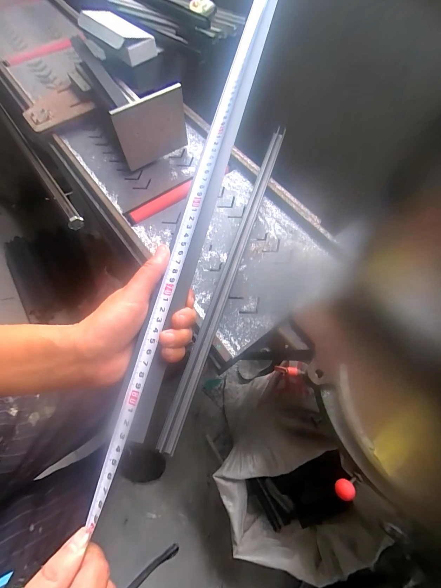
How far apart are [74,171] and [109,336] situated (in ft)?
2.334

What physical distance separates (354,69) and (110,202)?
83.0cm

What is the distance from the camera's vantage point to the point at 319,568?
2.261 feet

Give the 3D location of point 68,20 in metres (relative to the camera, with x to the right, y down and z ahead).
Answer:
(-0.633, -1.141, 1.125)

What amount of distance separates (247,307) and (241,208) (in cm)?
27.6

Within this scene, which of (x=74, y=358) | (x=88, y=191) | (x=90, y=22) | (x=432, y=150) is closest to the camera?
(x=74, y=358)

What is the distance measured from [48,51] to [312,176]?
113.9cm

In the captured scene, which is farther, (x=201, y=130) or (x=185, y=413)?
(x=201, y=130)

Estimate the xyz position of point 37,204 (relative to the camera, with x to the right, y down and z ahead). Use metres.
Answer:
(-0.957, -0.466, 1.403)

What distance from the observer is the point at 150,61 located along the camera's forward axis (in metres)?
0.857

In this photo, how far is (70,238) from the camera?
144.7 cm

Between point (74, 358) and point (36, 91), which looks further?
point (36, 91)

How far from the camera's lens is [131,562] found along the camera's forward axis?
0.873 metres

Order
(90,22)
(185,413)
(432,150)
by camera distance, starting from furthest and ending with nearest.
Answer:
(90,22) > (432,150) > (185,413)

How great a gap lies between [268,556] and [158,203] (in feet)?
3.187

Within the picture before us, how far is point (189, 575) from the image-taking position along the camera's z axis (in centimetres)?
89.7

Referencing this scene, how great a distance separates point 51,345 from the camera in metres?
0.221

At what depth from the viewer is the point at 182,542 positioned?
91.3 centimetres

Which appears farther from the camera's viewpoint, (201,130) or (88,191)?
(201,130)

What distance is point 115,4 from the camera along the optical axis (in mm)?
1008

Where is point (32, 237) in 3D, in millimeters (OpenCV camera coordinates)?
(-1013, -302, 1452)

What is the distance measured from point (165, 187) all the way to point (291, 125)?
2.146 ft

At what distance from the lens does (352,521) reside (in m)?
0.729
